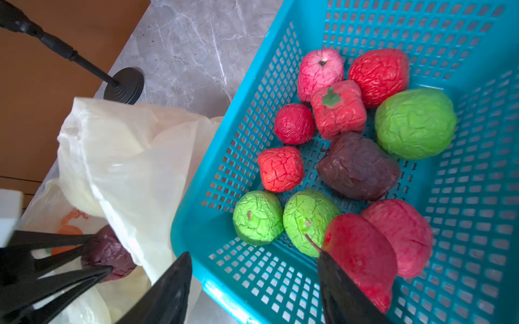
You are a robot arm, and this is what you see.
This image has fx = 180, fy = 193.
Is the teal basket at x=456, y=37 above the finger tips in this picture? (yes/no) Yes.
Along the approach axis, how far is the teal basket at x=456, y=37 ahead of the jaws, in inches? It's 6.9 inches.
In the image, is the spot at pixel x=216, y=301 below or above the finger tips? In the image, the spot at pixel x=216, y=301 is below the finger tips.
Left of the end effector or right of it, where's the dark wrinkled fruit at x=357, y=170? Right, no doubt.
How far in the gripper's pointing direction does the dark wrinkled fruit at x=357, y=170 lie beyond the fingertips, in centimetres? The dark wrinkled fruit at x=357, y=170: 10.5 centimetres.
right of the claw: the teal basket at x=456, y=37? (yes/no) Yes.
